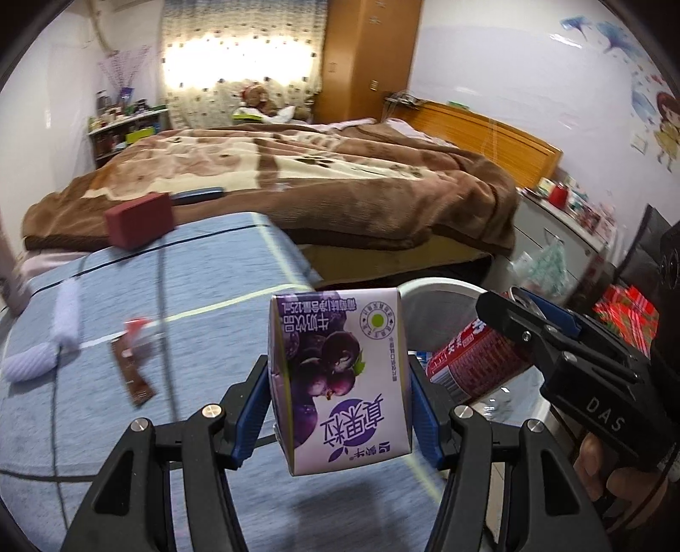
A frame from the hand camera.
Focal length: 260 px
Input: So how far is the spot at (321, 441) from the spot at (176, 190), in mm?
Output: 754
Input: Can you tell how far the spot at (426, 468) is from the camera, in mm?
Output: 165
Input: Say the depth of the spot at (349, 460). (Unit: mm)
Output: 80
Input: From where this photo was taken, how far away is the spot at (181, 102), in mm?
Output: 1547
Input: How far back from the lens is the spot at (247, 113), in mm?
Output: 1840
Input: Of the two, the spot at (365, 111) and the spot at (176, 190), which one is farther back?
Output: spot at (365, 111)
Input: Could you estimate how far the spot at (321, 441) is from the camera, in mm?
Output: 80
